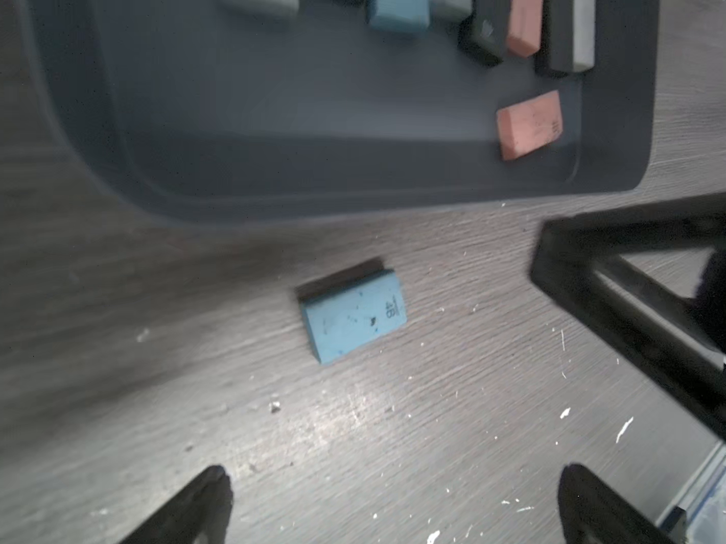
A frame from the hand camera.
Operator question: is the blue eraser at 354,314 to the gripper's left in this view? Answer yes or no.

yes

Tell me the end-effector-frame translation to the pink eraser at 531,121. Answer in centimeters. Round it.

right: 8 cm; up: 8 cm; forward: 14 cm

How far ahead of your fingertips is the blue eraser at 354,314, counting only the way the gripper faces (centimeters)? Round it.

about 6 cm

